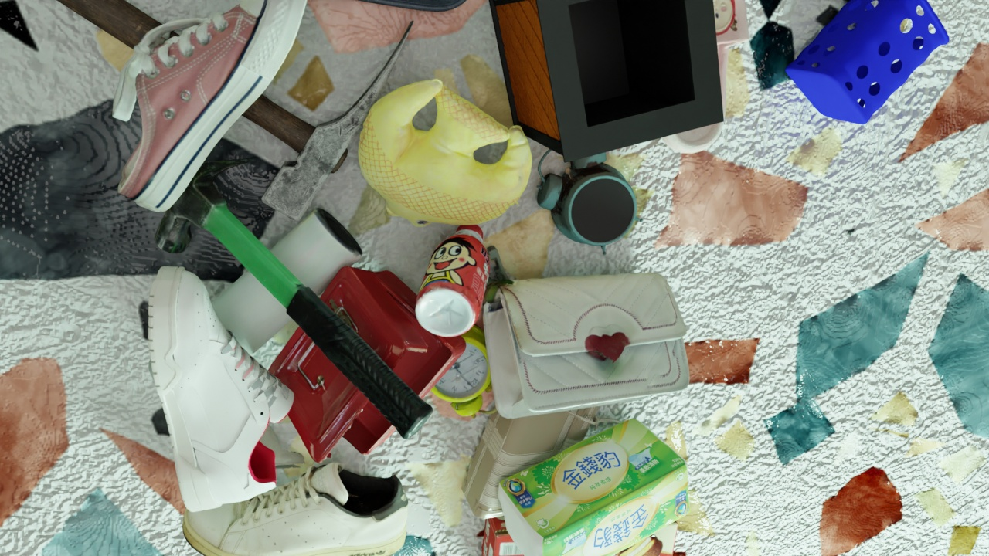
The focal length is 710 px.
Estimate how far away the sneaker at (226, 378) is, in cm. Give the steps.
Opposite edges: (178, 266), (237, 502)
True span across the view ≈ 22.0 cm
Span in pixels = sqrt((237 - 178)^2 + (502 - 266)^2) = 243 px
Depth = focal length * true span / span in pixels = 710 * 22.0 / 243 = 64.3 cm
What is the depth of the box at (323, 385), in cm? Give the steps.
Opposite edges: (415, 294), (295, 430)
True span across the view ≈ 18.2 cm
Span in pixels = sqrt((415 - 295)^2 + (430 - 294)^2) = 181 px
Depth = focal length * true span / span in pixels = 710 * 18.2 / 181 = 71.4 cm
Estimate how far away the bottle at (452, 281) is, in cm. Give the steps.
Opposite edges: (468, 225), (445, 337)
True span across the view ≈ 11.3 cm
Span in pixels = sqrt((468 - 445)^2 + (337 - 225)^2) = 114 px
Depth = focal length * true span / span in pixels = 710 * 11.3 / 114 = 70.4 cm
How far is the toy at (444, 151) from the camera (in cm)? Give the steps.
Opposite edges: (358, 152), (531, 152)
True span across the view ≈ 16.7 cm
Span in pixels = 531 - 358 = 173 px
Depth = focal length * true span / span in pixels = 710 * 16.7 / 173 = 68.5 cm
